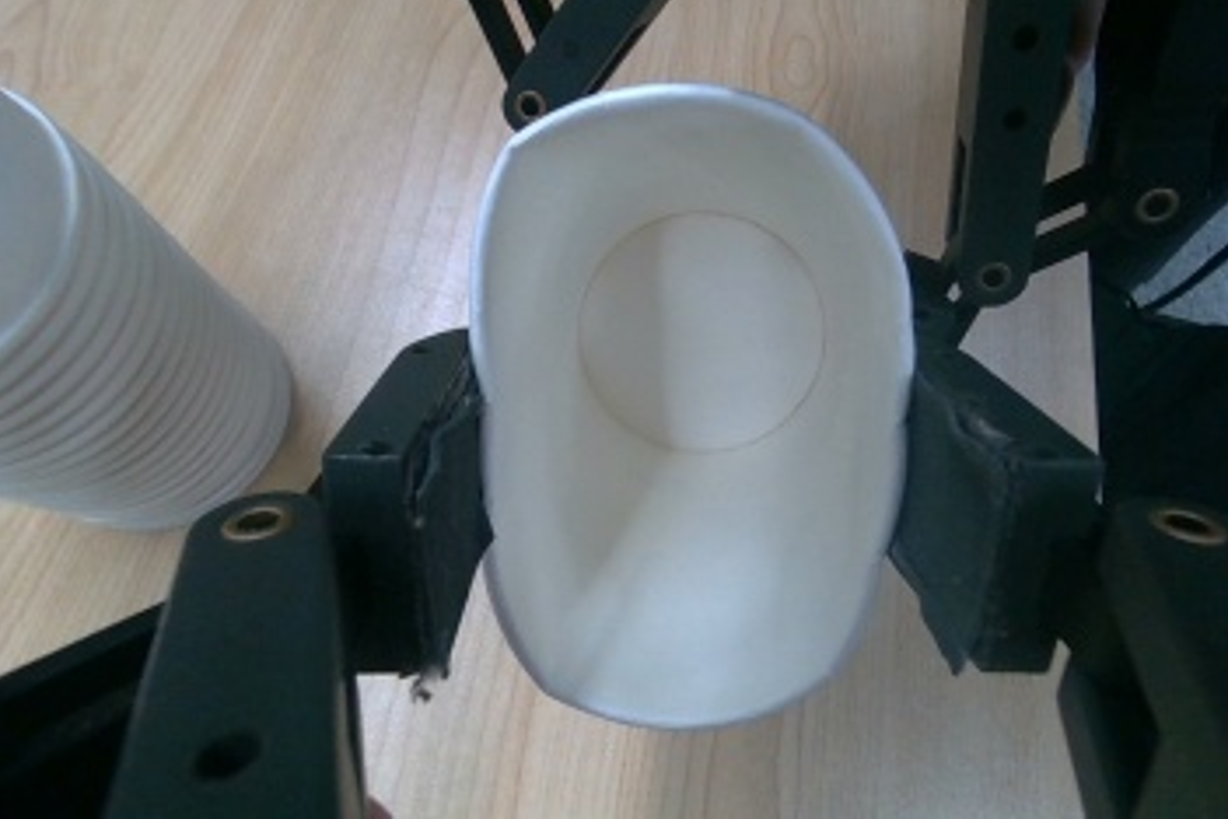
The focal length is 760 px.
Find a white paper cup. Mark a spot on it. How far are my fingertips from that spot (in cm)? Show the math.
Where the fingertips would meet: pixel (697, 412), depth ≈ 11.2 cm
White paper cup: pixel (694, 334), depth ≈ 11.4 cm
Forward = object depth − fingertip depth = 11.4 − 11.2 = 0.2 cm
Right of the fingertips ≈ 0.0 cm
Down from the fingertips ≈ -1.2 cm
Straight-line distance = √(forward² + right² + down²) = √(0.2² + 0.0² + (-1.2)²) = 1.2 cm
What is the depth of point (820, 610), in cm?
9.7
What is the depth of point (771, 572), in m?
0.103
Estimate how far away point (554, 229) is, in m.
0.096
